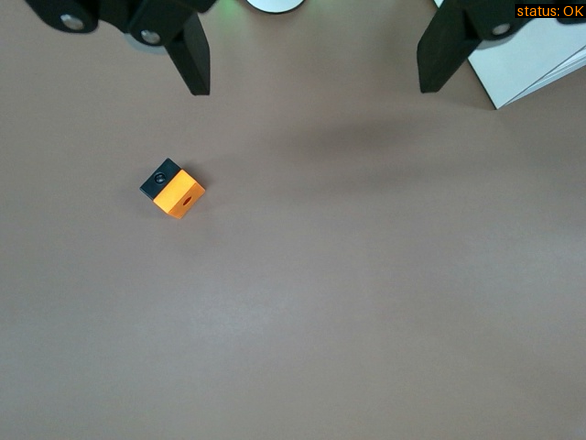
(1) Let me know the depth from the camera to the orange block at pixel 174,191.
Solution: Around 584 millimetres
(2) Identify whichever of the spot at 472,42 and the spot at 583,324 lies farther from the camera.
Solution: The spot at 583,324
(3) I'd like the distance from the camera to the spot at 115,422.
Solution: Around 599 millimetres
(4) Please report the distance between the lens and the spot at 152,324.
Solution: Around 625 millimetres
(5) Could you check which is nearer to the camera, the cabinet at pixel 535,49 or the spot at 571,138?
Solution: The cabinet at pixel 535,49
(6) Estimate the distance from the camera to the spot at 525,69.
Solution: Around 594 millimetres
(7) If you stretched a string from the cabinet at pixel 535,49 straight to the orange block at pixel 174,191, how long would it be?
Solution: Around 624 millimetres
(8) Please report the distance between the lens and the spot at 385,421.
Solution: Around 611 millimetres
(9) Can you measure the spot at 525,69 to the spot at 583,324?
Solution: Around 473 millimetres
